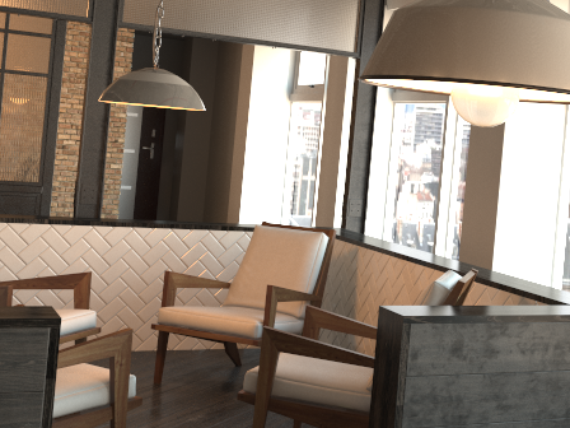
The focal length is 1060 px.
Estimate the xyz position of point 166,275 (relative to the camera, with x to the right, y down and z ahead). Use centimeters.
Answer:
(-64, 34, 638)

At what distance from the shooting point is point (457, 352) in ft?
13.5

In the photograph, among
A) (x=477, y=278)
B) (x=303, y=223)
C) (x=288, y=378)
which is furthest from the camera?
(x=303, y=223)

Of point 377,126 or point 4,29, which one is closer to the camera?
point 4,29

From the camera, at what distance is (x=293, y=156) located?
11904 mm

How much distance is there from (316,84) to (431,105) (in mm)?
2849

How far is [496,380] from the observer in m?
4.19

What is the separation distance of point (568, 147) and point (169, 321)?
106 inches

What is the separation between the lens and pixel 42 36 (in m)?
8.66

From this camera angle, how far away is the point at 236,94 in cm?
1358

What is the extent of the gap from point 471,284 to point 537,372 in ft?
2.82

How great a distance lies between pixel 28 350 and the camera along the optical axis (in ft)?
11.9

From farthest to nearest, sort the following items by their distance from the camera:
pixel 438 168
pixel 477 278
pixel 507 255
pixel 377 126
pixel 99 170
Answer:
pixel 377 126 > pixel 438 168 > pixel 99 170 > pixel 507 255 > pixel 477 278

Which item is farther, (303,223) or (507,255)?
(303,223)

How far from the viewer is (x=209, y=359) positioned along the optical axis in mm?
7099

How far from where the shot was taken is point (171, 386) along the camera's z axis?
6341mm

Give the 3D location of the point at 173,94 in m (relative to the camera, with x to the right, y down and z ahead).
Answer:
(-0.51, -0.58, 5.32)

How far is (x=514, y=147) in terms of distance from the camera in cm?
660

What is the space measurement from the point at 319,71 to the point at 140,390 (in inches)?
227

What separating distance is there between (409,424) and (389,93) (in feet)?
18.4

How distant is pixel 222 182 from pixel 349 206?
563 centimetres

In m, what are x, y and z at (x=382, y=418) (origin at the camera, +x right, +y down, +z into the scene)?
(0.39, 0.79, 4.17)

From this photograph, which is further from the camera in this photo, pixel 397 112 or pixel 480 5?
pixel 397 112
